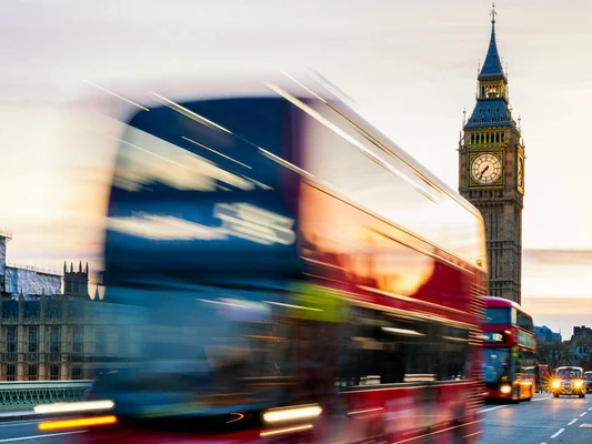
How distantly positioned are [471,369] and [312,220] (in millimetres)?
6924

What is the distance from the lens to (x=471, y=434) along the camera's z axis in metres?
14.9

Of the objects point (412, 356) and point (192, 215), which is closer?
point (192, 215)

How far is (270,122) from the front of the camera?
8.30 m

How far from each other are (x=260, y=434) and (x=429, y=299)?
4.46m

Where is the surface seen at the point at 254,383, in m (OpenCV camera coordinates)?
(-0.33, 1.28, 7.86)

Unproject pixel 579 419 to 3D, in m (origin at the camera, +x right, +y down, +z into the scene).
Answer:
(7.52, 5.24, 26.43)

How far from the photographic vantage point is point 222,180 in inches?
321

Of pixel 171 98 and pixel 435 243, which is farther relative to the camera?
pixel 435 243

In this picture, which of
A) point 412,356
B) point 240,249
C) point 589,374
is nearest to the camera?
point 240,249

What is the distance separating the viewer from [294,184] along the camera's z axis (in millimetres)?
8195

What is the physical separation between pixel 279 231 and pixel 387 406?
3519 mm

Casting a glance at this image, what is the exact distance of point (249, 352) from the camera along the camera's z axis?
777cm

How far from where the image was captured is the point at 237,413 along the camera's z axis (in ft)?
25.5

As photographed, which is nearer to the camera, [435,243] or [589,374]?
[435,243]

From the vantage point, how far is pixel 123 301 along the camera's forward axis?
8095mm

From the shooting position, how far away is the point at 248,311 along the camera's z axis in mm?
7787

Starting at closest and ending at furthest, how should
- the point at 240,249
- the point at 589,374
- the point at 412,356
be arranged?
the point at 240,249 < the point at 412,356 < the point at 589,374

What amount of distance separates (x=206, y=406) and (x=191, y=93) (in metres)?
2.73

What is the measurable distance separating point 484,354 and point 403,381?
2265cm

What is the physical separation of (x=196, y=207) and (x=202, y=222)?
0.14 m

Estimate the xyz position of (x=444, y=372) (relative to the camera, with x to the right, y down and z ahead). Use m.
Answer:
(1.92, 1.94, 12.81)

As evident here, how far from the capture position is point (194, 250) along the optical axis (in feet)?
26.3
